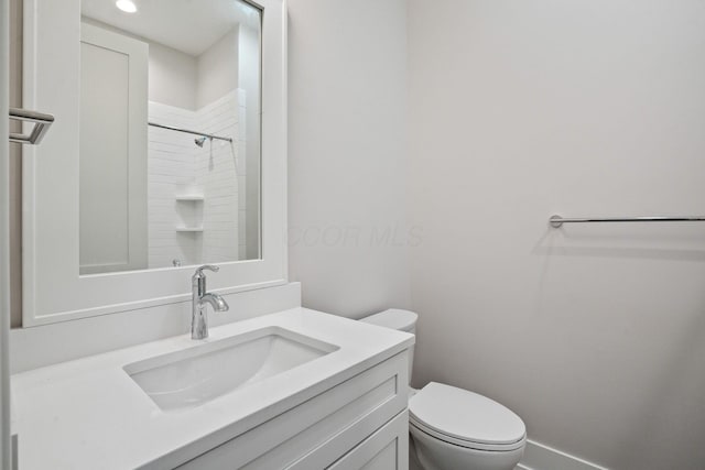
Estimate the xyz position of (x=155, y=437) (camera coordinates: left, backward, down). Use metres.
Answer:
(0.28, -0.46, 0.29)

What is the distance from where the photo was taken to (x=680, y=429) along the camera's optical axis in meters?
1.15

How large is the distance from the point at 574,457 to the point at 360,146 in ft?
5.22

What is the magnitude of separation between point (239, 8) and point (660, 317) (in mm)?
1825

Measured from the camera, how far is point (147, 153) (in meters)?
0.89

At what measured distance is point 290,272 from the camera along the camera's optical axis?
1201 millimetres

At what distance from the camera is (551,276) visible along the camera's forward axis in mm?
1389

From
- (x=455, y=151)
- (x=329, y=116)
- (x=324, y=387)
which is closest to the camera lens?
(x=324, y=387)

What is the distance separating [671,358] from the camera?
116cm

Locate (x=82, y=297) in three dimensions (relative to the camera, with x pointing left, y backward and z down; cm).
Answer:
(62, -74, 14)

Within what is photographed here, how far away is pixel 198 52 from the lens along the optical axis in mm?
982

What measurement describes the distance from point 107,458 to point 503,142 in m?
1.65

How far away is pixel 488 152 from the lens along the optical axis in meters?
1.54

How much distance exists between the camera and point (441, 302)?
5.58 ft

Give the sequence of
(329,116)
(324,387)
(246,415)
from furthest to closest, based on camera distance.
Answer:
(329,116) > (324,387) > (246,415)

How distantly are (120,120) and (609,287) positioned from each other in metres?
1.73

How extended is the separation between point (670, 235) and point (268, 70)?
60.7 inches

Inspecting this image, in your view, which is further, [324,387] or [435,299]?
[435,299]

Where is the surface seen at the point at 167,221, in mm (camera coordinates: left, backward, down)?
(522, -918, -37)

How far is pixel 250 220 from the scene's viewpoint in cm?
110

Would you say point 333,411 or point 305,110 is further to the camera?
point 305,110

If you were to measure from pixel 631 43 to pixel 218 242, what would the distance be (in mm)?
1662
